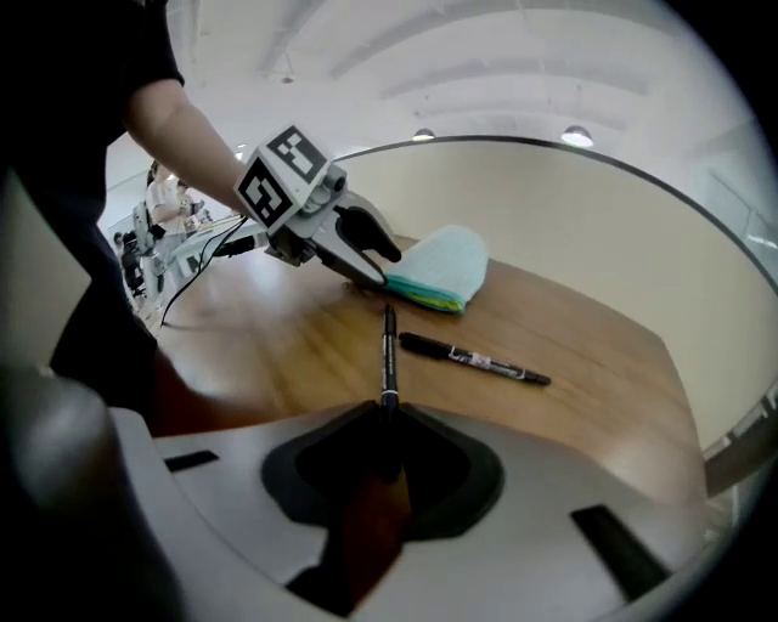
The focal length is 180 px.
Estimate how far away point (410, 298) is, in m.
0.22
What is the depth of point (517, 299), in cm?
24.1
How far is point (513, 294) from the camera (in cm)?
25.3
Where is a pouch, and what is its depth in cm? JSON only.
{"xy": [444, 270], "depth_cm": 24.1}
